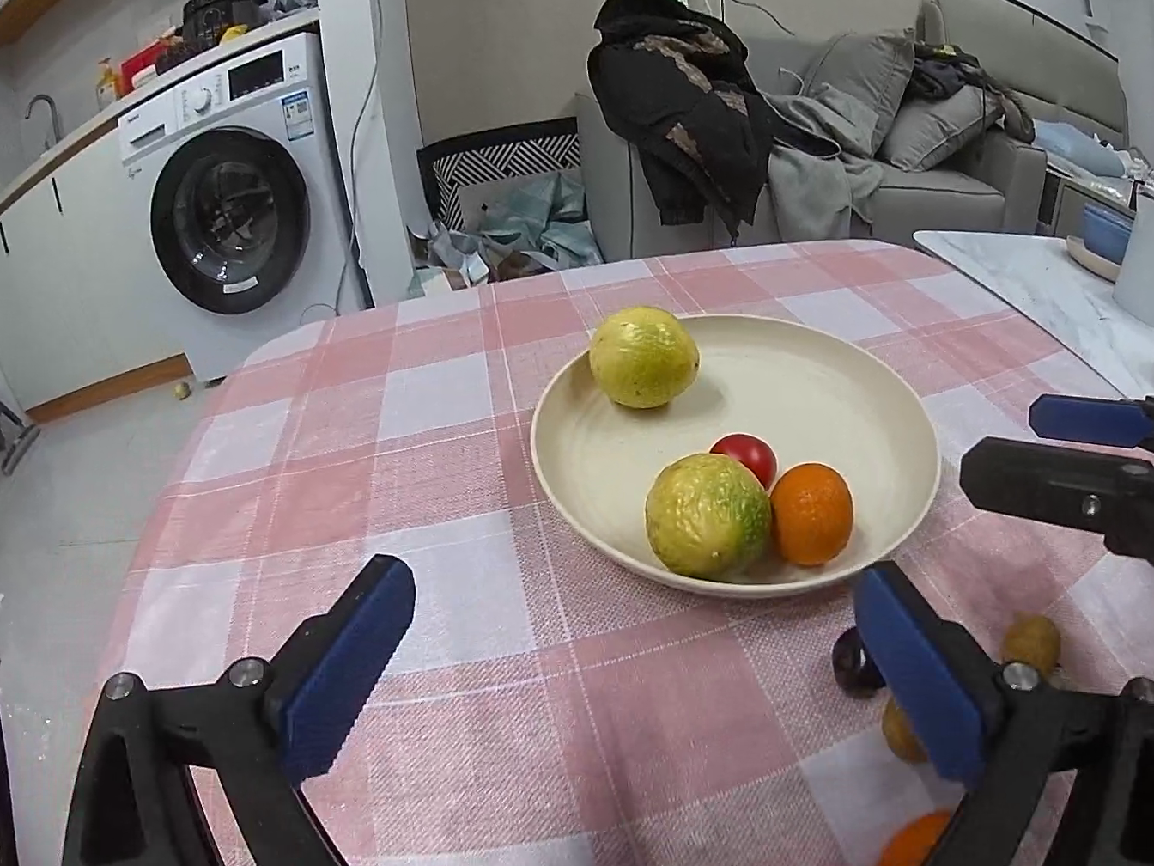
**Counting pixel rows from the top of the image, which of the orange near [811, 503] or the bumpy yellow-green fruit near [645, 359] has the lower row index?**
the bumpy yellow-green fruit

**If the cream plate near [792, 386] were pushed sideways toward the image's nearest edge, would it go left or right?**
right

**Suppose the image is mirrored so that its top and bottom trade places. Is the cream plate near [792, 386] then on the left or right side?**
right

